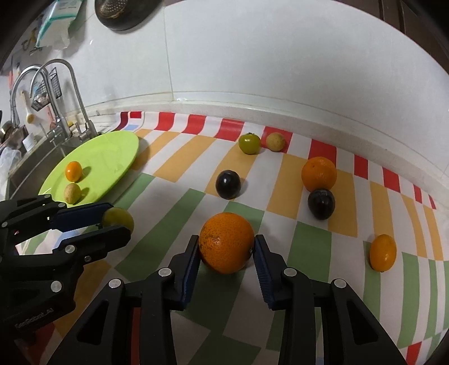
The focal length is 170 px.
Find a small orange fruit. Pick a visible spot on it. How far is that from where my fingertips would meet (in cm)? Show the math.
Where the fingertips would meet: pixel (228, 240), depth ≈ 12.9 cm
Small orange fruit: pixel (226, 236), depth ≈ 9.9 cm
Forward = object depth - fingertip depth = 9.9 - 12.9 = -3.0 cm
Right of the fingertips ≈ -0.1 cm
Down from the fingertips ≈ -1.1 cm
Total distance = √(forward² + right² + down²) = √((-3.0)² + (-0.1)² + (-1.1)²) = 3.2 cm
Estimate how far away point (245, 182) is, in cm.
19.3
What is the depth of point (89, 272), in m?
0.114
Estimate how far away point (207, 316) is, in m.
0.100
